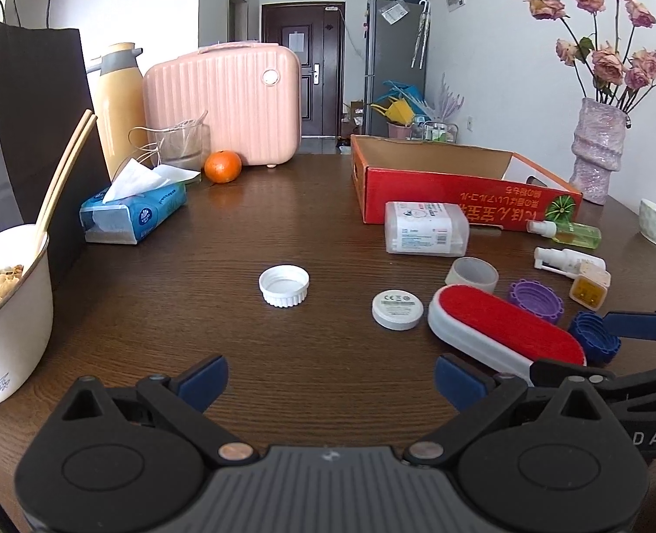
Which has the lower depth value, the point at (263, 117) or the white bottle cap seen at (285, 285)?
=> The white bottle cap seen at (285, 285)
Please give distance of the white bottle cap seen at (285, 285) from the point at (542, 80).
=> Approx. 54.7 inches
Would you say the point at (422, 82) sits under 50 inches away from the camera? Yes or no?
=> No
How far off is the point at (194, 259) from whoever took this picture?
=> Approx. 12.7 inches
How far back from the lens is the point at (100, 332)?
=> Approx. 8.8 inches
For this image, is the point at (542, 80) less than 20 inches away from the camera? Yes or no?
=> No
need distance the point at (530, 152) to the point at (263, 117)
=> Approx. 46.4 inches
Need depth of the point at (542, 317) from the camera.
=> Approx. 8.6 inches
